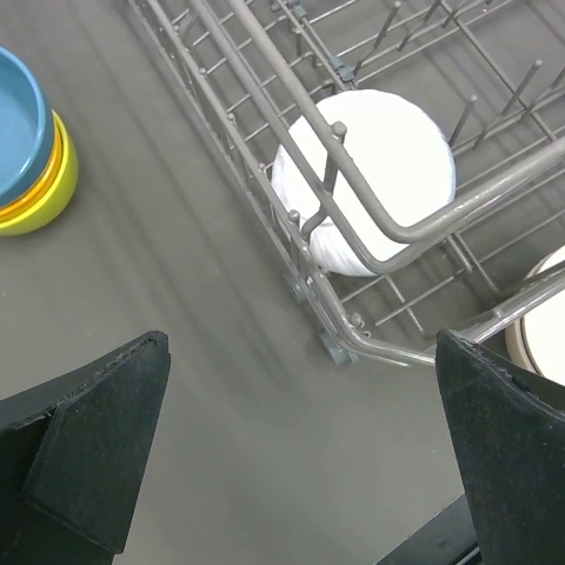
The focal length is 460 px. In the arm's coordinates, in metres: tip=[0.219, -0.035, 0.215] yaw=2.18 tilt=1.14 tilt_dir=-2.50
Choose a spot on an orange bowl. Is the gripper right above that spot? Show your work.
Orange bowl: at (33, 194)
Going straight down, the gripper lands at: (318, 382)
Gap right in the image: about -0.190 m
Gap up in the image: about 0.118 m
Image right, in the arm's axes = (cos(yaw), sin(yaw)) = (cos(2.18), sin(2.18)) = (-0.572, 0.820)
Image up, in the arm's axes = (-sin(yaw), cos(yaw)) = (-0.820, -0.572)
Move = gap right * image right + gap up * image up = -0.190 * (-0.572, 0.820) + 0.118 * (-0.820, -0.572) = (0.012, -0.223) m
New position = tip + move = (0.219, -0.035) + (0.012, -0.223) = (0.231, -0.258) m
Length of the move = sqrt(0.012^2 + (-0.223)^2) = 0.223 m
Lined up (within 0.02 m)? 0.223 >= 0.02, so no
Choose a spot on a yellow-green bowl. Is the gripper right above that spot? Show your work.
Yellow-green bowl: at (57, 199)
Going straight down, the gripper lands at: (318, 382)
Gap right in the image: about -0.189 m
Gap up in the image: about 0.127 m
Image right, in the arm's axes = (cos(yaw), sin(yaw)) = (cos(2.18), sin(2.18)) = (-0.572, 0.820)
Image up, in the arm's axes = (-sin(yaw), cos(yaw)) = (-0.820, -0.572)
Move = gap right * image right + gap up * image up = -0.189 * (-0.572, 0.820) + 0.127 * (-0.820, -0.572) = (0.004, -0.228) m
New position = tip + move = (0.219, -0.035) + (0.004, -0.228) = (0.223, -0.263) m
Length of the move = sqrt(0.004^2 + (-0.228)^2) = 0.228 m
Lined up (within 0.02 m)? 0.228 >= 0.02, so no
